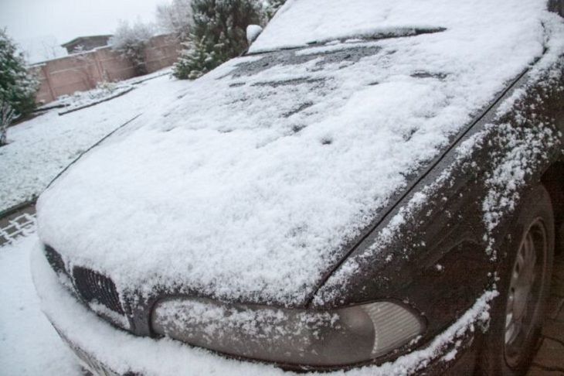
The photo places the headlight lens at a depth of 41 in.
